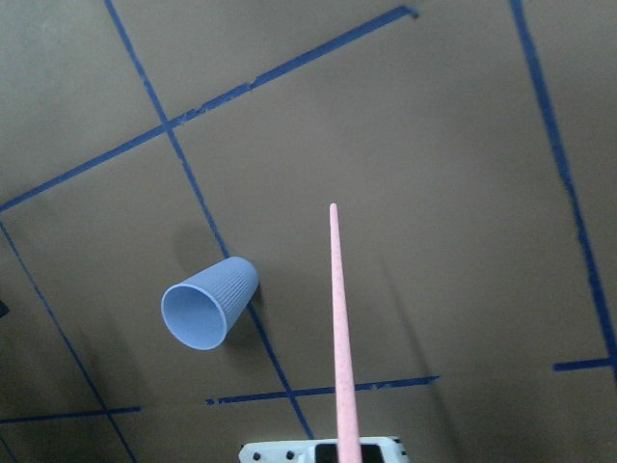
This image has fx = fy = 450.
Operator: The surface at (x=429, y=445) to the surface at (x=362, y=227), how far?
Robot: About 0.300 meters.
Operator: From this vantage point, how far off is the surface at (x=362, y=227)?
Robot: About 0.497 meters.
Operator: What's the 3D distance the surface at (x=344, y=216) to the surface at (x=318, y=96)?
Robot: About 0.132 meters.
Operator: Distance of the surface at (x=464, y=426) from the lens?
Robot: About 0.538 meters.
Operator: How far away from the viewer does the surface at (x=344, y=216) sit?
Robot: About 0.501 meters.
